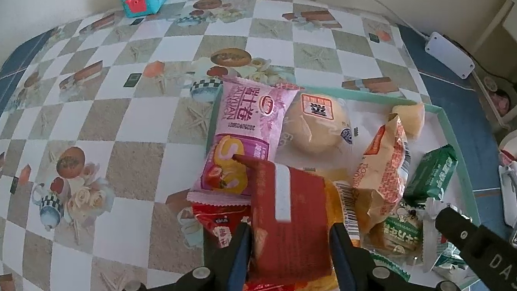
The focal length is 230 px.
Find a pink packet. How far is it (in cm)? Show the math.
Location: (252, 109)
Endpoints: (214, 136), (274, 155)
Size in pixels = √((274 - 214)² + (155 - 136)²) = 63 px
Real size ≈ 4.5 cm
Depth = focal length × real size / size in pixels = 230 × 4.5 / 63 = 16.4 cm
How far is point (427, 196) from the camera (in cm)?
19.2
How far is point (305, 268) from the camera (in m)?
0.10
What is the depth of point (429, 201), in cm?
18.6
